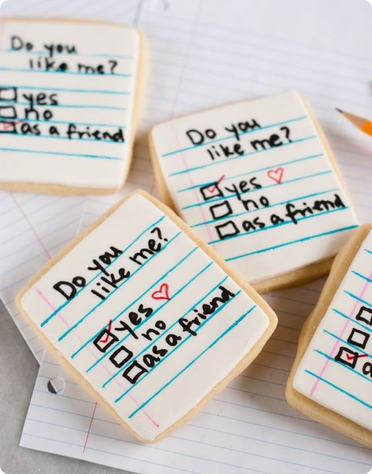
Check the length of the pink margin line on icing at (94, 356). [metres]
Around 0.074 m
